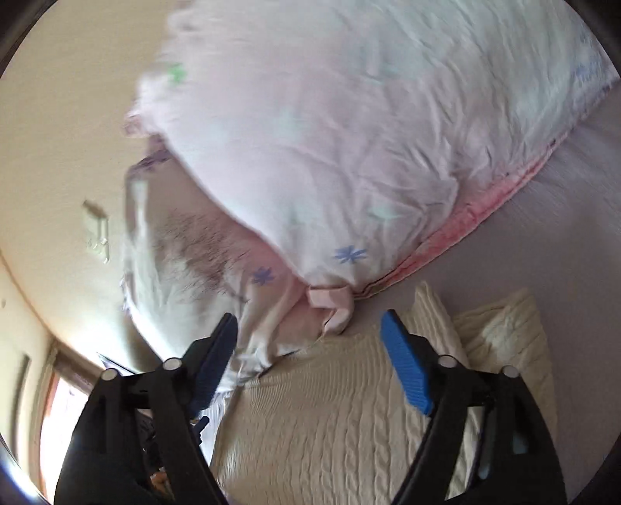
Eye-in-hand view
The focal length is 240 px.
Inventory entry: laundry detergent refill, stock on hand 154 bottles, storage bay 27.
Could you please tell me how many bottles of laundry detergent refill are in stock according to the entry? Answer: There are 154 bottles in stock.
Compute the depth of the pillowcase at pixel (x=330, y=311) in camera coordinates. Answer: About 25.4 cm
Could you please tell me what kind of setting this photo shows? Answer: A bed in a bedroom
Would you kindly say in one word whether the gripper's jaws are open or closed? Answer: Open
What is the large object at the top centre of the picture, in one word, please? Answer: Pillow
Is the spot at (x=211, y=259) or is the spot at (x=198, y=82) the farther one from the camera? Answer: The spot at (x=211, y=259)
